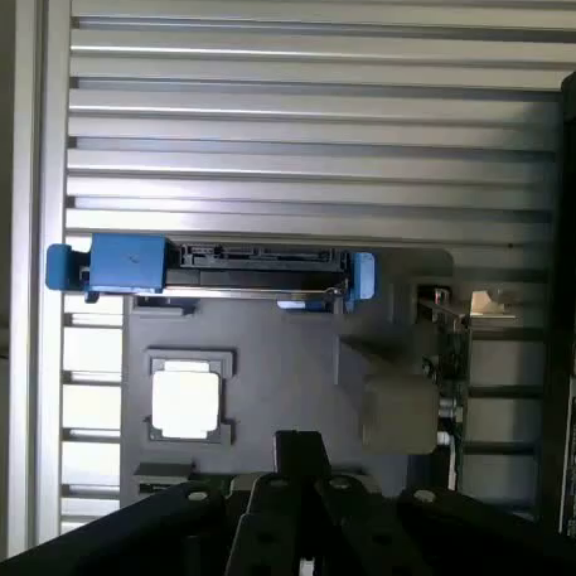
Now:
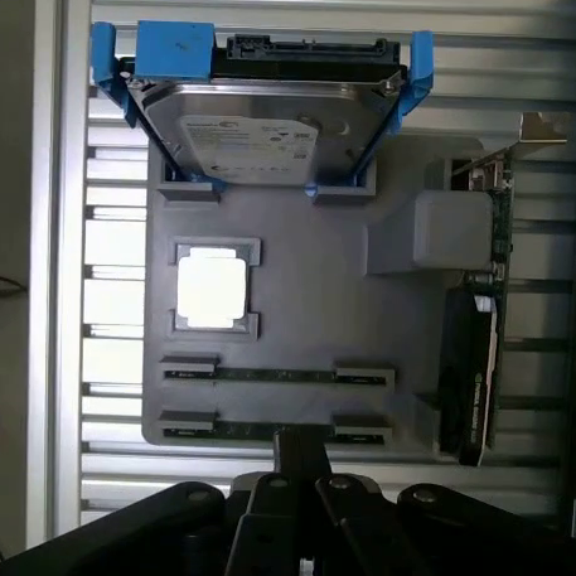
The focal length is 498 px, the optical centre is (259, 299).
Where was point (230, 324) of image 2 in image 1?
[203, 435]
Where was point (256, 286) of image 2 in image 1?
[229, 397]
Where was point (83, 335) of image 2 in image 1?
[63, 438]
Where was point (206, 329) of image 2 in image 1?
[180, 439]
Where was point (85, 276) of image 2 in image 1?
[63, 380]
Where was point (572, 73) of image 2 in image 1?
[541, 183]
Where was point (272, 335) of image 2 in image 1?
[245, 442]
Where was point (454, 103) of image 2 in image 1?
[424, 213]
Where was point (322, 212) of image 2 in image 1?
[293, 324]
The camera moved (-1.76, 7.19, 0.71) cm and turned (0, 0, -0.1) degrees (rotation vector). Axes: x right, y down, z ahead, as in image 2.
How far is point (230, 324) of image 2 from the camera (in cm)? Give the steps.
In image 1: (203, 435)
Lens distortion: small
Without the rotation = (203, 435) rotated by (0, 0, 0.1) degrees = (203, 435)
Parallax in y = 435 - 324 = 111 px
Pixels from centre = 435 - 299 = 136 px
Depth = (focal length * move down - pixels from centre * move ahead) / parallax = (498 * 7.19 - 136 * 0.71) / 111 = (3580.62 - 96.56) / 111 = 3484.06 / 111 = 31.4 cm
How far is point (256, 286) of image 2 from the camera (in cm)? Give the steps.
In image 1: (229, 397)
Lens distortion: small
Without the rotation = (229, 397) rotated by (0, 0, 0.1) degrees = (229, 397)
Parallax in y = 397 - 286 = 111 px
Pixels from centre = 397 - 299 = 98 px
Depth = (focal length * move down - pixels from centre * move ahead) / parallax = (498 * 7.19 - 98 * 0.71) / 111 = (3580.62 - 69.58) / 111 = 3511.04 / 111 = 31.6 cm
